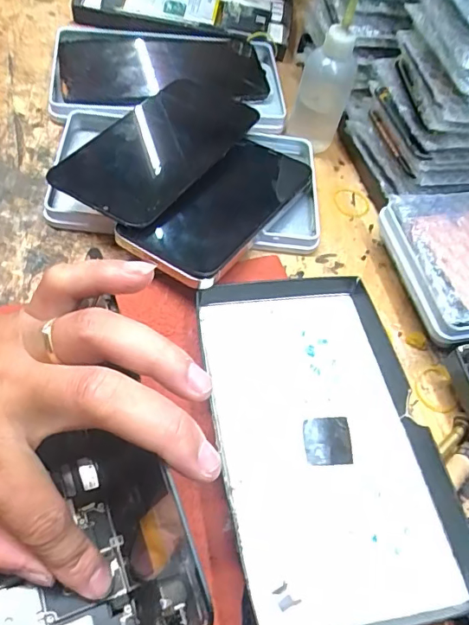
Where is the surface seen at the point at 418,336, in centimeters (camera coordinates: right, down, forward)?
(11.5, 1.6, 30.9)

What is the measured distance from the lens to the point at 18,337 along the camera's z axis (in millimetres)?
192

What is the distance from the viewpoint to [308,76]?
353mm

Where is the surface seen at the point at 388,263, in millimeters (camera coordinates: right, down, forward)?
(105, -33, 339)

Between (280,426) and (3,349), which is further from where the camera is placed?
(280,426)

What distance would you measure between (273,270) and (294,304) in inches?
1.35

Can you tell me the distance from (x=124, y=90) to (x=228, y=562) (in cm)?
33.5

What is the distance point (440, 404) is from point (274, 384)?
0.331ft

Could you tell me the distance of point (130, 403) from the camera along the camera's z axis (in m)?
0.161

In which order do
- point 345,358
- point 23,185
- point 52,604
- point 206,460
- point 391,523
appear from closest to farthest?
point 206,460
point 52,604
point 391,523
point 345,358
point 23,185

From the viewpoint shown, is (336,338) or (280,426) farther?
(336,338)

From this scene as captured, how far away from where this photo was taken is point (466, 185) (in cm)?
32.5

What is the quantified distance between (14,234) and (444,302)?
262 mm

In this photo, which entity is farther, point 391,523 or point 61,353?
point 391,523

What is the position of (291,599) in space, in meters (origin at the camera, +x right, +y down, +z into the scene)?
(0.025, 0.126, 0.210)

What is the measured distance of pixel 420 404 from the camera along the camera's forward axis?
288mm

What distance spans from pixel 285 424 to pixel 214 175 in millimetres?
178

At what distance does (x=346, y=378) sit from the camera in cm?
27.6

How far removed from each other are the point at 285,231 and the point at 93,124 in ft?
0.562

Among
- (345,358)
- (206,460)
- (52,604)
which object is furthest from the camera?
(345,358)

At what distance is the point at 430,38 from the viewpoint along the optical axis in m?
0.293

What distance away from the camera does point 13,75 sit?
15.03 inches

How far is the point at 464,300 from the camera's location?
0.910 feet
